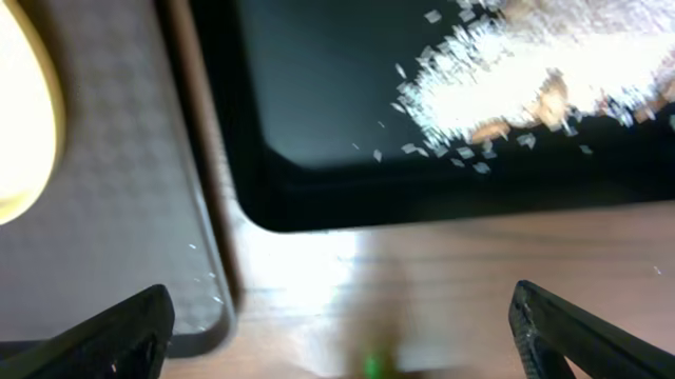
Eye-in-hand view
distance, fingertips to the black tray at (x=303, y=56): 0.14 metres
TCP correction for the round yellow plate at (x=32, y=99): left: 0.18 metres, then up: 0.04 metres
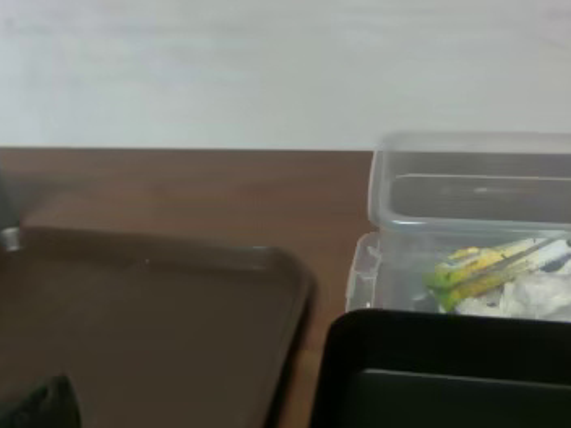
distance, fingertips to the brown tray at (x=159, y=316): 0.30 metres
